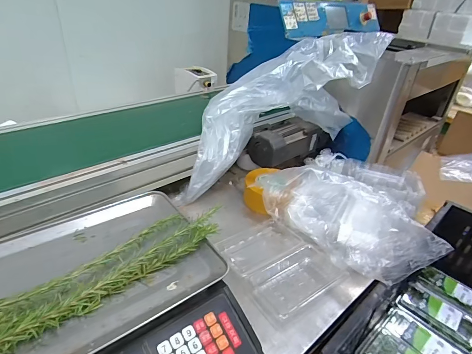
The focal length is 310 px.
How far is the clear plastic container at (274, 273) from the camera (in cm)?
59.8
